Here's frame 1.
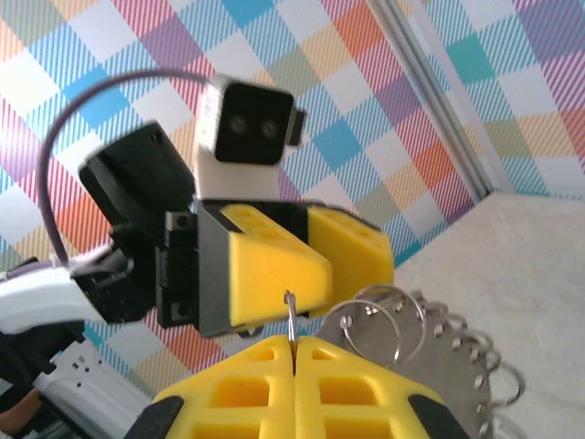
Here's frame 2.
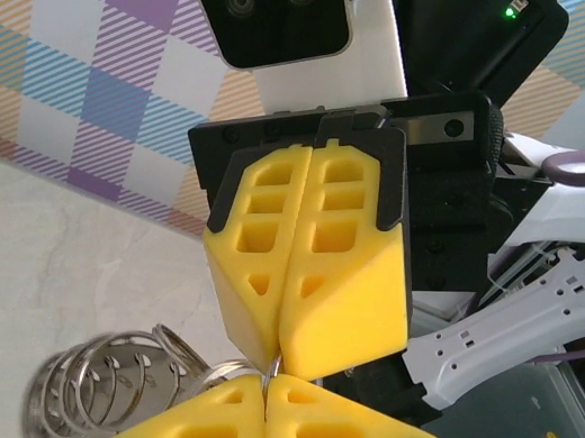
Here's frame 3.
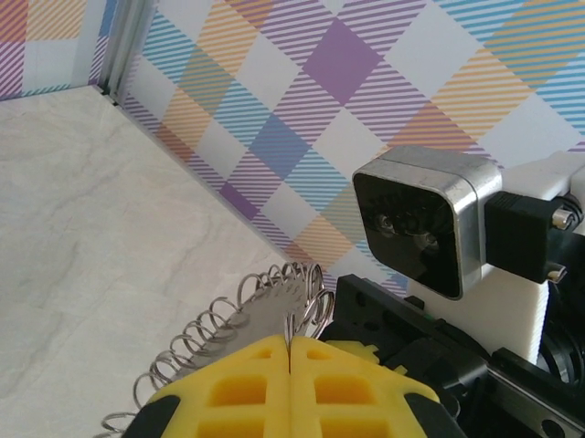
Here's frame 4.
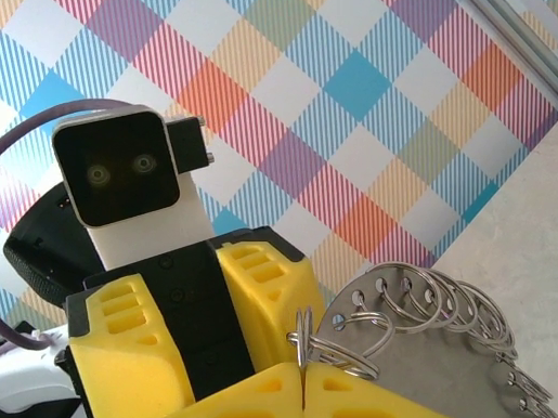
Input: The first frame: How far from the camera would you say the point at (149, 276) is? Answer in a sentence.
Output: It's about 27.8 centimetres away.
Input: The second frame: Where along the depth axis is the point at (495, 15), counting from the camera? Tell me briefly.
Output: Maybe 18.9 centimetres.
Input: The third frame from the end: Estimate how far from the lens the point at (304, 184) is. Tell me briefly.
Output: 12.0 centimetres.
